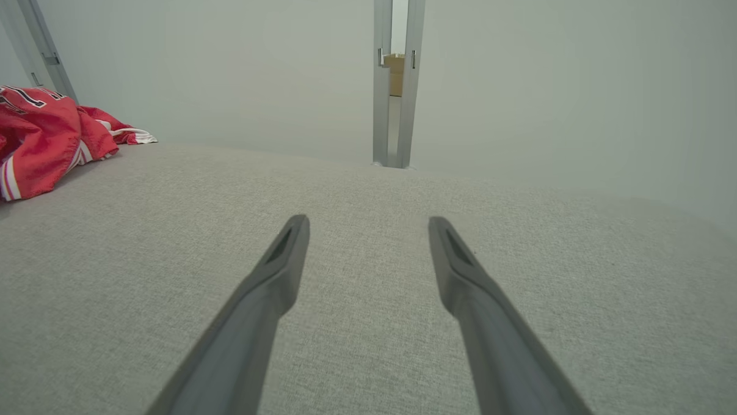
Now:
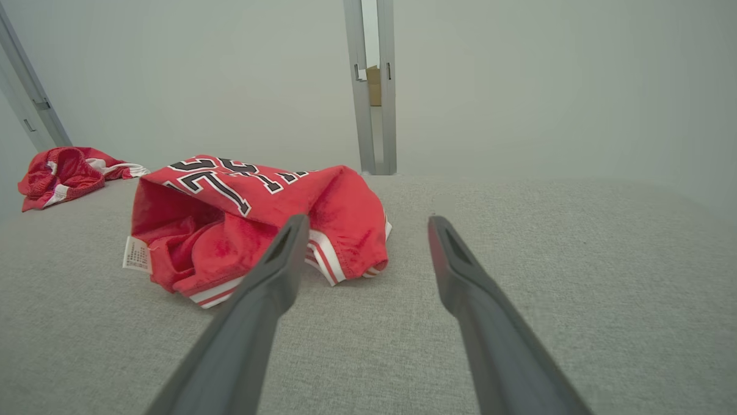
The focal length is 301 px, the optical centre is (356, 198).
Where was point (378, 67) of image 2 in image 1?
[403, 55]
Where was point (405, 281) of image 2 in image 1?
[421, 286]
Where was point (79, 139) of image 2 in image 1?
[89, 100]
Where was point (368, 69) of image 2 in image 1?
[392, 55]
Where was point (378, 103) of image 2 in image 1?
[398, 93]
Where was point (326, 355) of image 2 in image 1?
[332, 360]
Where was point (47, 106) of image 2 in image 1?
[56, 61]
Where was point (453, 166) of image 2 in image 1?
[469, 166]
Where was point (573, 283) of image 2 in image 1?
[600, 308]
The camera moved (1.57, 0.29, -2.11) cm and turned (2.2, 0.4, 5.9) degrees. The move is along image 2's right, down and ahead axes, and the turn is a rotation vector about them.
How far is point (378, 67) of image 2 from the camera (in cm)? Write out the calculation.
In image 1: (403, 55)
Lens distortion: small
With the camera's turn undone = (403, 55) rotated by (-2.2, -0.4, -5.9) degrees = (386, 65)
Disparity in x = 386 - 378 = 8 px, too small to triangulate
Depth ≈ 67.4 cm
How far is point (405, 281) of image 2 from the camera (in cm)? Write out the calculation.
In image 1: (421, 286)
Lens distortion: small
With the camera's turn undone = (421, 286) rotated by (-2.2, -0.4, -5.9) degrees = (429, 291)
Disparity in x = 429 - 405 = 24 px
Pixels from centre = 429 - 356 = 73 px
Depth = (focal length · move right - pixels from centre · move ahead) / disparity = (301 · 1.57 - 73 · (-2.11)) / 24 = (472.57 - (-154.03)) / 24 = 626.6 / 24 = 26.1 cm
